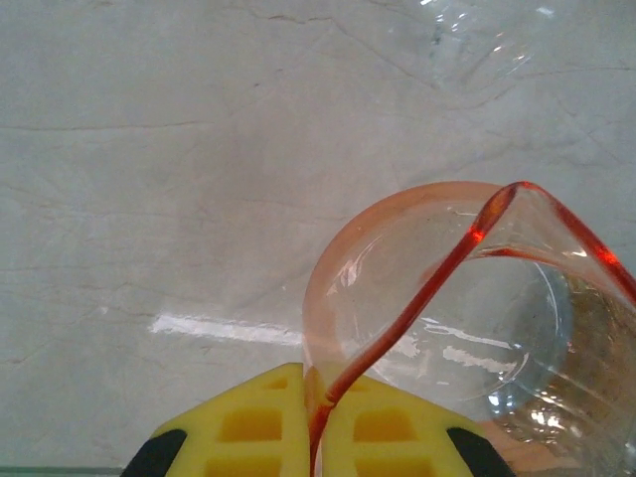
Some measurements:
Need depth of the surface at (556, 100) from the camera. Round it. 8 inches
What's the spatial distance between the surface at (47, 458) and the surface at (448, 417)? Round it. 8 inches
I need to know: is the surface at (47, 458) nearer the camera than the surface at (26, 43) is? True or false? false
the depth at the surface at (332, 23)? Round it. 7 inches
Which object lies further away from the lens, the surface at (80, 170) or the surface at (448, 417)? the surface at (80, 170)
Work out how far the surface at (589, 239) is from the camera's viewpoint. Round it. 9 inches
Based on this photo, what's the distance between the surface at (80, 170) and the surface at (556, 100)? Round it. 9 inches
